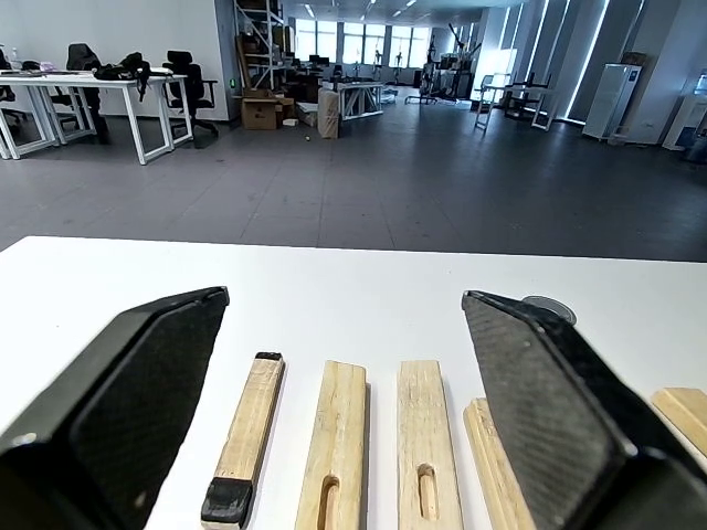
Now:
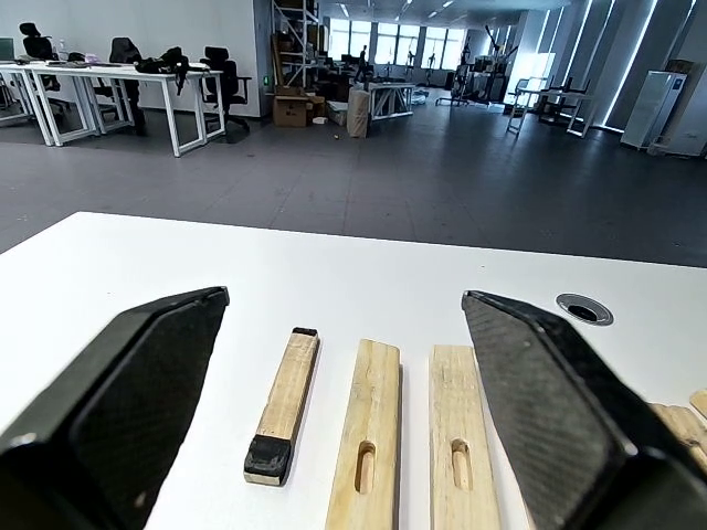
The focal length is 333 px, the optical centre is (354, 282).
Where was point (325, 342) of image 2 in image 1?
[290, 366]
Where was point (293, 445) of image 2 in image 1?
[254, 486]
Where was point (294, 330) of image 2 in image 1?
[257, 356]
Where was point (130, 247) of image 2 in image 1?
[82, 274]
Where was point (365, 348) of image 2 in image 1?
[330, 370]
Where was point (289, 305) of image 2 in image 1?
[256, 325]
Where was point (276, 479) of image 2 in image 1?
[236, 525]
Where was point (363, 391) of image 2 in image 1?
[328, 419]
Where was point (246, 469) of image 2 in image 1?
[204, 517]
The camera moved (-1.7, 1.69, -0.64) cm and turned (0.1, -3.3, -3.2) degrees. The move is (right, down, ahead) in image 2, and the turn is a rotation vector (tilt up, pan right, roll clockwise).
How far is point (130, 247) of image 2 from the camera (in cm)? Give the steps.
In image 1: (82, 274)
Lens distortion: small
Corrected for the turn = (82, 274) rotated by (-0.1, 3.3, 3.2) degrees = (113, 261)
Shift in x = 113 - 130 = -17 px
Pixels from centre = 113 - 354 = -241 px
Depth = (focal length · move right - pixels from centre · move ahead) / shift = (333 · (-1.7) - (-241) · (-0.64)) / (-17) = (-566.1 - 154.24) / (-17) = -720.34 / (-17) = 42.4 cm
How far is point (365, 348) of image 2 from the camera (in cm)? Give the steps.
In image 1: (330, 370)
Lens distortion: small
Corrected for the turn = (330, 370) rotated by (-0.1, 3.3, 3.2) degrees = (344, 369)
Shift in x = 344 - 365 = -21 px
Pixels from centre = 344 - 354 = -10 px
Depth = (focal length · move right - pixels from centre · move ahead) / shift = (333 · (-1.7) - (-10) · (-0.64)) / (-21) = (-566.1 - 6.4) / (-21) = -572.5 / (-21) = 27.3 cm
